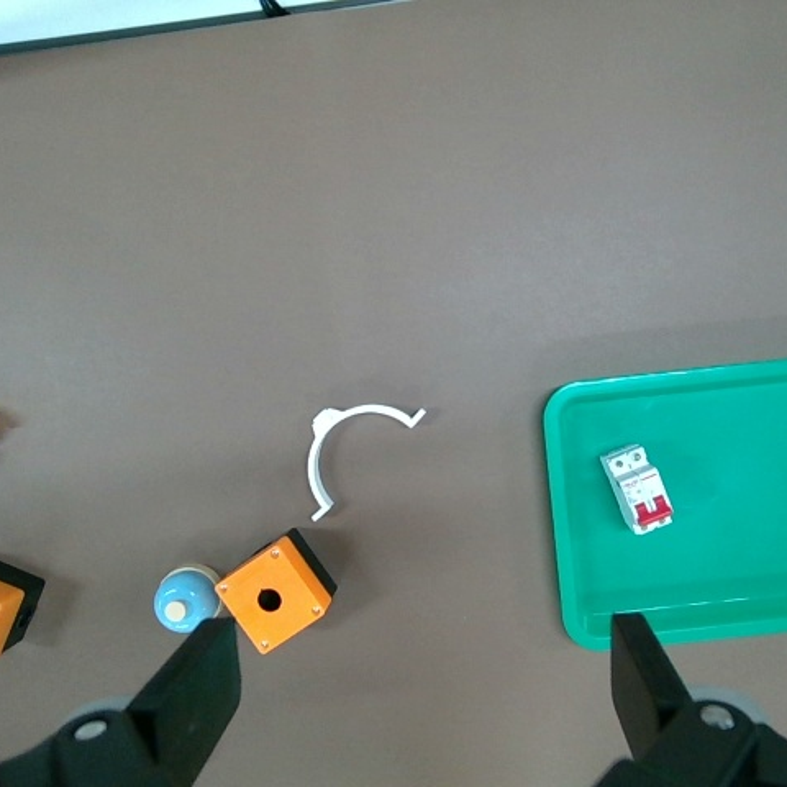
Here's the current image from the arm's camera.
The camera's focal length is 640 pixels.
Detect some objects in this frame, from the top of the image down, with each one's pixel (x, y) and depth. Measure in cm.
- white curved plastic part: [325, 420], 61.6 cm
- white circuit breaker: [640, 492], 57.7 cm
- blue round push button: [187, 595], 59.6 cm

